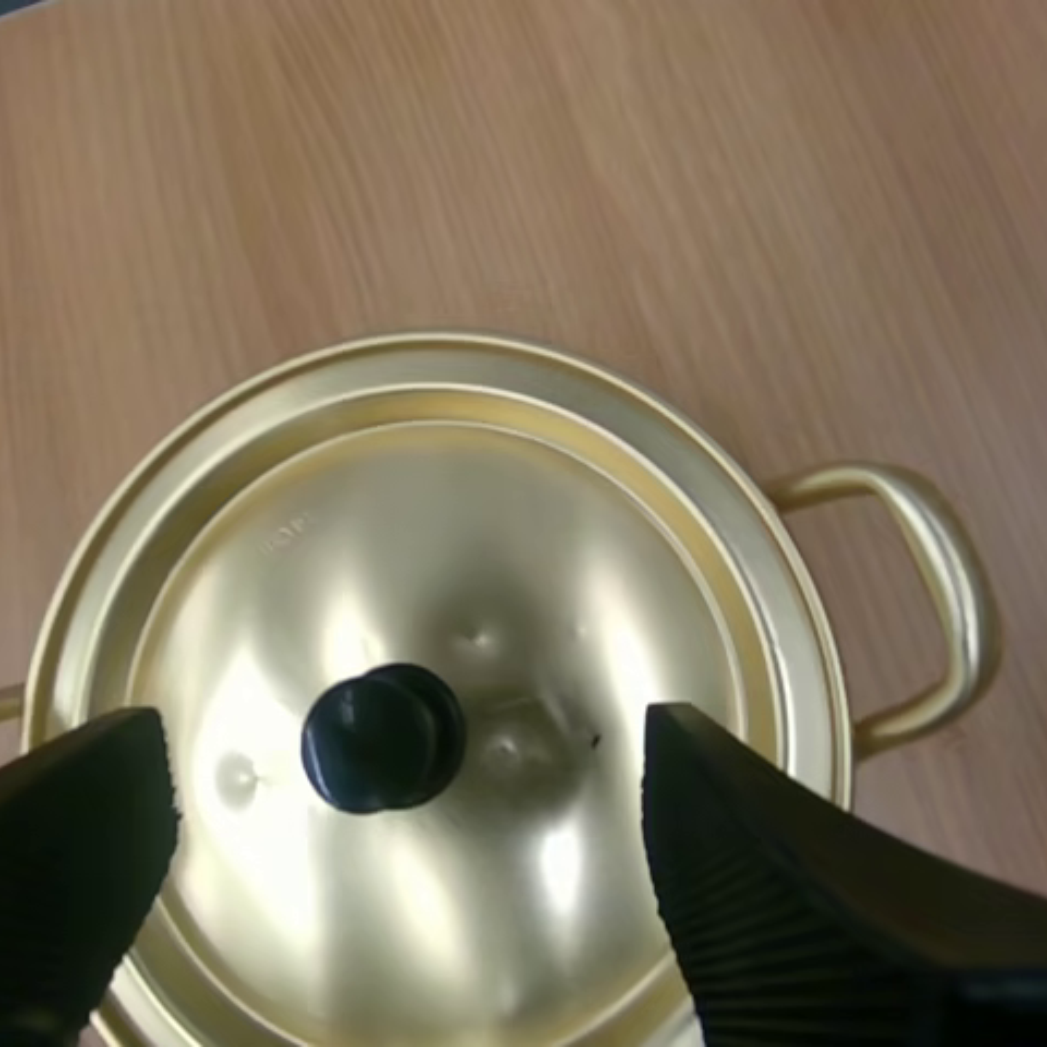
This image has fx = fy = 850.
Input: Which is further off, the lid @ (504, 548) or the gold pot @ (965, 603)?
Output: The lid is farther.
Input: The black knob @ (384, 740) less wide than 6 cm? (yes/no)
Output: Yes
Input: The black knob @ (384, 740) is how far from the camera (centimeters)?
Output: About 14.3 cm from the camera.
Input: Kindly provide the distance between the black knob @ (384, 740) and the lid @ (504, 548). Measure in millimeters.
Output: The distance is about 52 mm.
